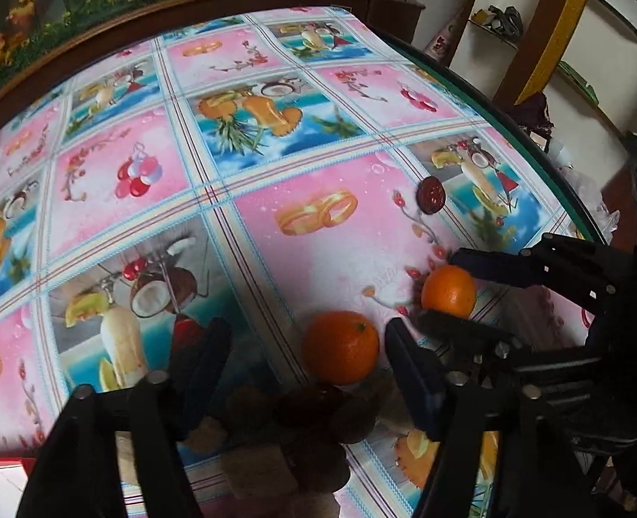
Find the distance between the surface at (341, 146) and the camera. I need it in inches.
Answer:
The surface at (341, 146) sits about 7.8 inches away.
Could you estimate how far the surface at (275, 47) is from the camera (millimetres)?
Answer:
Roughly 277 millimetres from the viewpoint.
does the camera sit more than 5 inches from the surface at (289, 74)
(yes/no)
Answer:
yes
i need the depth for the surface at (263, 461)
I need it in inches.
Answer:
3.4 inches.
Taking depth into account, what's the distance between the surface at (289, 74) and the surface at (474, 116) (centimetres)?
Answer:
Just about 22.5 centimetres.
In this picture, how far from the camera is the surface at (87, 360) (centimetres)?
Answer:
Looks like 10.5 centimetres.
